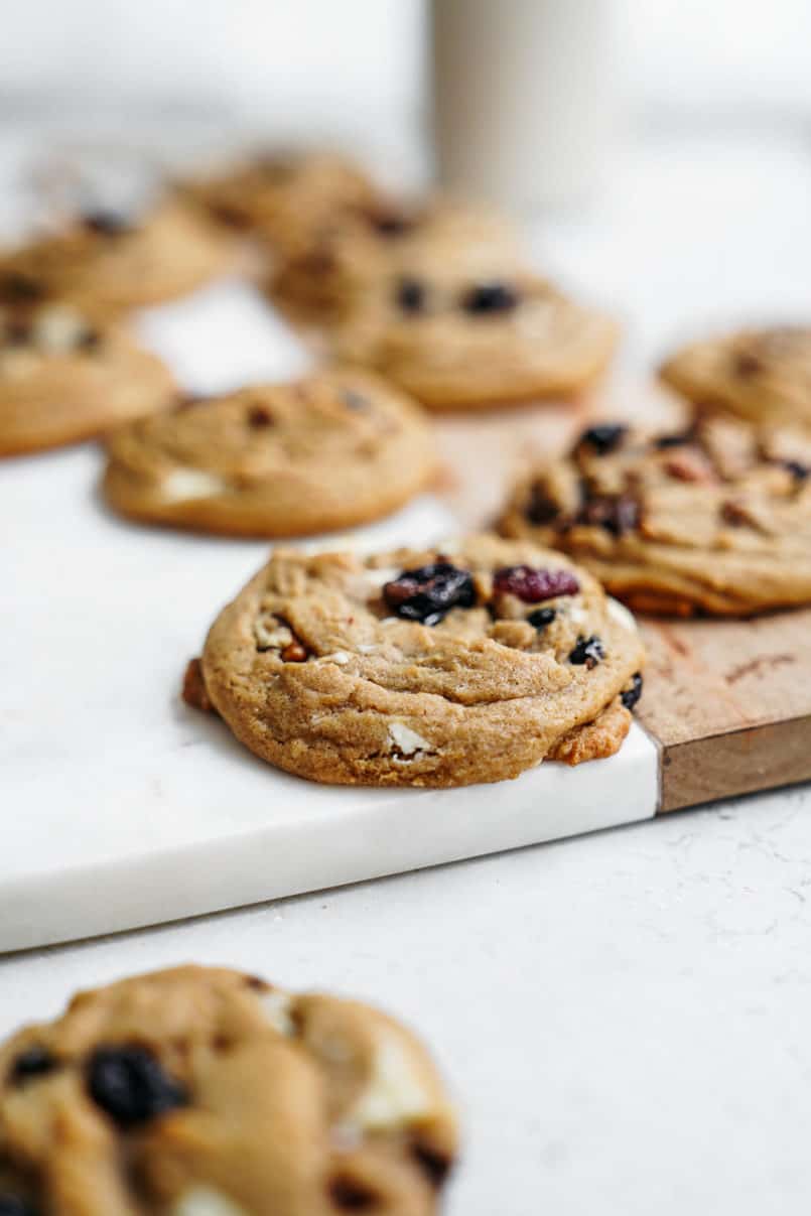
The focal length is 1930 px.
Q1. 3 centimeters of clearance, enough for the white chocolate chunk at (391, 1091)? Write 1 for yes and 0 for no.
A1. 1

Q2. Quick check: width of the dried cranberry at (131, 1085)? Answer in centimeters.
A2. 1.2 centimeters

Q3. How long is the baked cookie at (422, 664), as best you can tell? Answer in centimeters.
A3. 8.8 centimeters

